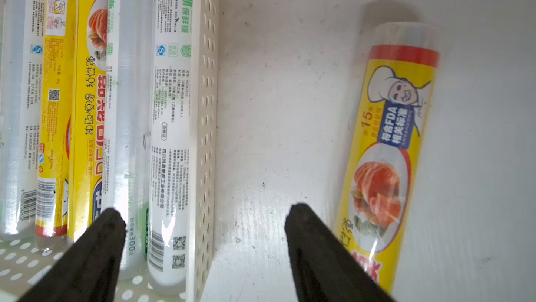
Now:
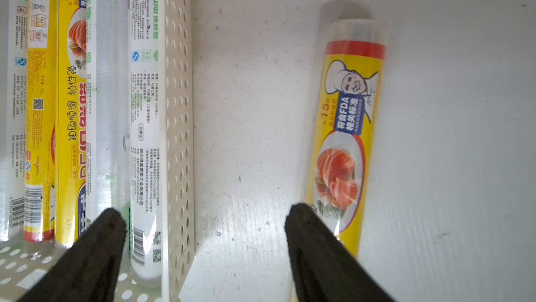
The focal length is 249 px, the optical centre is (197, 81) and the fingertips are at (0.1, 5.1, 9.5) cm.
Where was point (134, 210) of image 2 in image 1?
[153, 212]
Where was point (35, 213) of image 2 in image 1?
[47, 207]
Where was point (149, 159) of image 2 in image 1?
[172, 160]
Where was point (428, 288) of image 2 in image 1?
out of view
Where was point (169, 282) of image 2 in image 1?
[193, 291]
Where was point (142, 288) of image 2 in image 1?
[159, 294]
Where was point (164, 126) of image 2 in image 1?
[196, 127]
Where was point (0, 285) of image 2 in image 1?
[10, 280]
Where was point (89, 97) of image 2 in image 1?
[109, 90]
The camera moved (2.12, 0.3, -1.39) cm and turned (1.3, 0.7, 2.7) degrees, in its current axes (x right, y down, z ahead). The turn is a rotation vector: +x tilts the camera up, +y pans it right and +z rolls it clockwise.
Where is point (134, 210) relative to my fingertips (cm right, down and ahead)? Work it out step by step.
Match in image 1: (153, 212)
Lens distortion: small
Corrected for the turn = (153, 212) rotated by (-1.3, -0.7, -2.7) degrees = (156, 222)
Parallax in x = 156 - 134 = 22 px
Pixels from centre = 156 - 197 = -41 px
Depth = (focal length * move right - pixels from centre * move ahead) / parallax = (249 * 2.12 - (-41) * (-1.39)) / 22 = (527.88 - 56.99) / 22 = 470.89 / 22 = 21.4 cm
Right of the camera ≈ -5.5 cm
Down from the camera ≈ 10.3 cm
From the fingertips = (right, down, depth) - fingertips = (-5.5, 10.3, 21.4) - (0.1, 5.1, 9.5) = (-5.6, 5.2, 11.9) cm
Is that point where the fingertips would close? no
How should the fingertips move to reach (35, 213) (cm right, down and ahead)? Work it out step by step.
Match in image 1: (47, 207)
Lens distortion: small
Corrected for the turn = (47, 207) rotated by (-1.3, -0.7, -2.7) degrees = (47, 222)
Parallax in x = 47 - 35 = 12 px
Pixels from centre = 47 - 197 = -150 px
Depth = (focal length * move right - pixels from centre * move ahead) / parallax = (249 * 2.12 - (-150) * (-1.39)) / 12 = (527.88 - 208.5) / 12 = 319.38 / 12 = 26.6 cm
Right of the camera ≈ -17.3 cm
Down from the camera ≈ 13.1 cm
From the fingertips = (right, down, depth) - fingertips = (-17.3, 13.1, 26.6) - (0.1, 5.1, 9.5) = (-17.4, 8.0, 17.1) cm
Is that point where the fingertips would close? no
